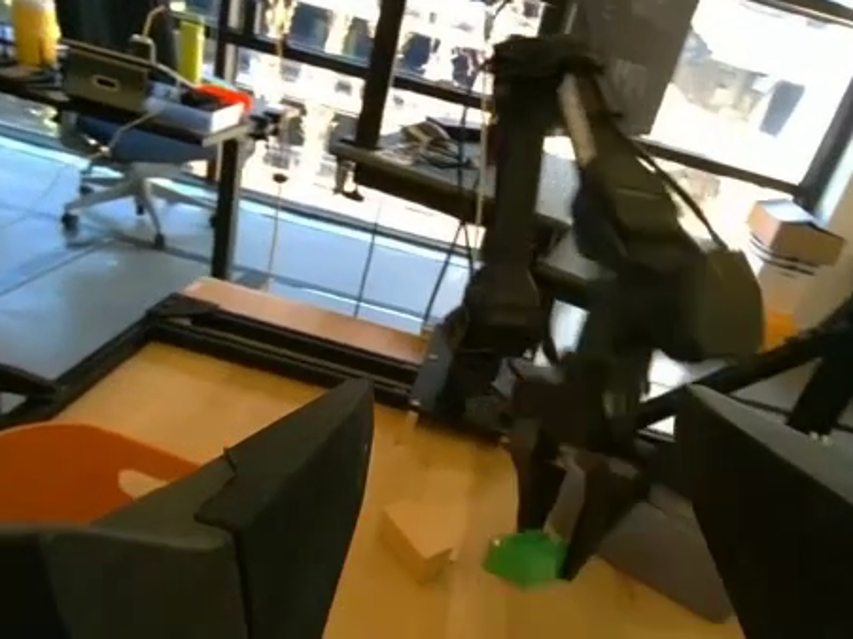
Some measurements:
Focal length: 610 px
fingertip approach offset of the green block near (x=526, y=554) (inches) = 9.6
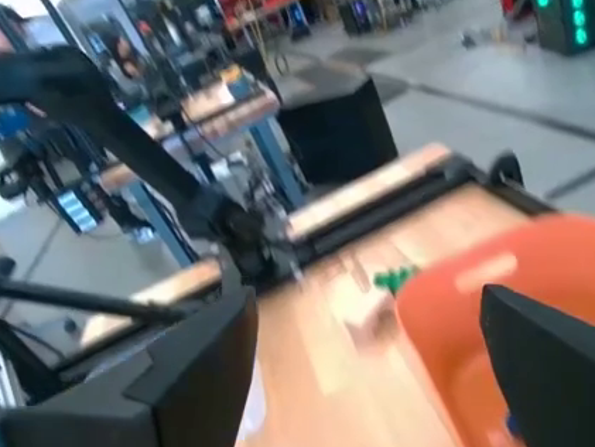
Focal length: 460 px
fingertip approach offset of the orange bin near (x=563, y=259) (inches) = 10.2
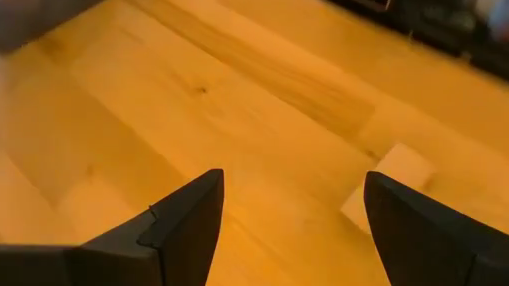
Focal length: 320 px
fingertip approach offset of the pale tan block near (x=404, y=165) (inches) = 4.5
